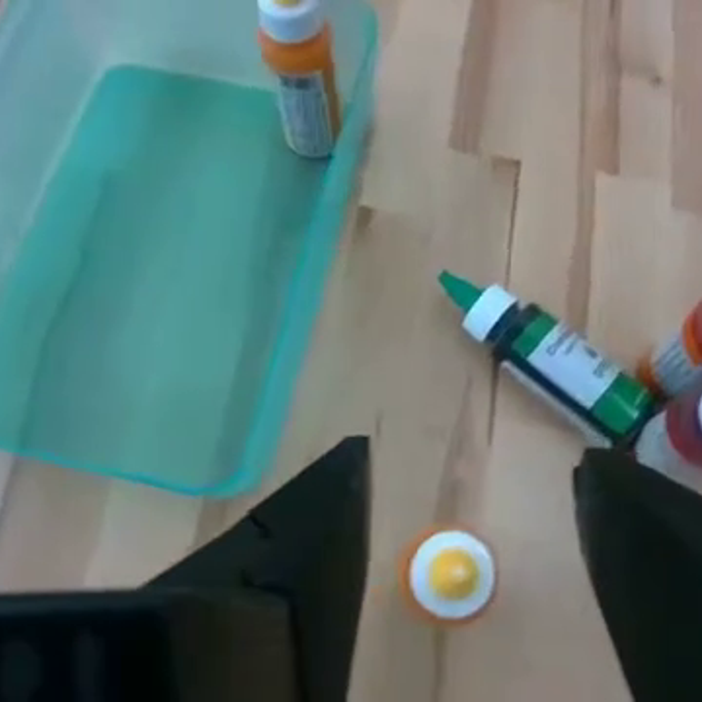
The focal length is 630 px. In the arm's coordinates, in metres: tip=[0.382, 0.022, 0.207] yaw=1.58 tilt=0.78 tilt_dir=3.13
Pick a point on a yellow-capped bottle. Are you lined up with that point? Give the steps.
Yellow-capped bottle: at (451, 576)
Spot straight below the gripper: (451, 548)
Offset right in the picture: about -0.001 m
Offset up in the picture: about -0.009 m
Picture right, in the arm's axes = (cos(yaw), sin(yaw)) = (cos(1.58), sin(1.58)) = (-0.009, 1.000)
Picture up, in the arm's axes = (-sin(yaw), cos(yaw)) = (-1.000, -0.009)
Move = offset right * picture right + offset up * picture up = -0.001 * (-0.009, 1.000) + (-0.009) * (-1.000, -0.009) = (0.009, -0.001) m
New position = tip + move = (0.382, 0.022) + (0.009, -0.001) = (0.391, 0.021) m
Distance to move = sqrt(0.009^2 + (-0.001)^2) = 0.009 m
Lined up (within 0.02 m)? 0.009 < 0.02, so yes
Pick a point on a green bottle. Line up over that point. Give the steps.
Green bottle: at (552, 361)
Spot straight below the gripper: (451, 548)
Offset right in the picture: about 0.051 m
Offset up in the picture: about 0.091 m
Picture right, in the arm's axes = (cos(yaw), sin(yaw)) = (cos(1.58), sin(1.58)) = (-0.009, 1.000)
Picture up, in the arm's axes = (-sin(yaw), cos(yaw)) = (-1.000, -0.009)
Move = offset right * picture right + offset up * picture up = 0.051 * (-0.009, 1.000) + 0.091 * (-1.000, -0.009) = (-0.091, 0.050) m
New position = tip + move = (0.382, 0.022) + (-0.091, 0.050) = (0.291, 0.072) m
Distance to move = sqrt((-0.091)^2 + 0.050^2) = 0.104 m
Lined up before the move (within 0.02 m)? 0.104 >= 0.02, so no
